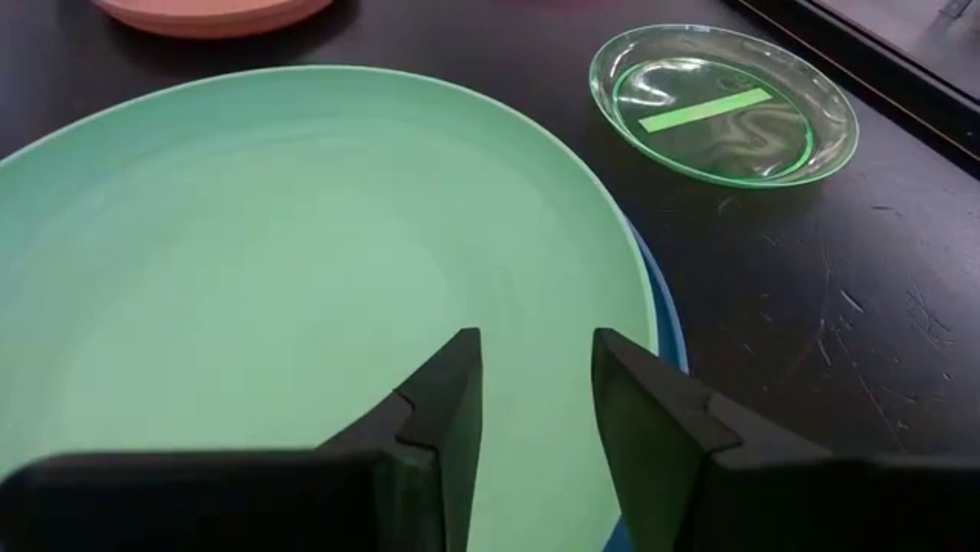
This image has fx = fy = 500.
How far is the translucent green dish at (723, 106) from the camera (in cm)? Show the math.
Actual size ~ 15.8 cm
Edge pixels: (591, 63), (853, 150)
Size in pixels = sqrt((853 - 591)**2 + (150 - 63)**2) = 276 px
Depth = focal length * actual size / size in pixels = 500 * 15.8 / 276 = 28.6 cm
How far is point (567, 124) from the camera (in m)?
0.29
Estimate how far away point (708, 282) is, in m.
0.23
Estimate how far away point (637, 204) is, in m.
0.25
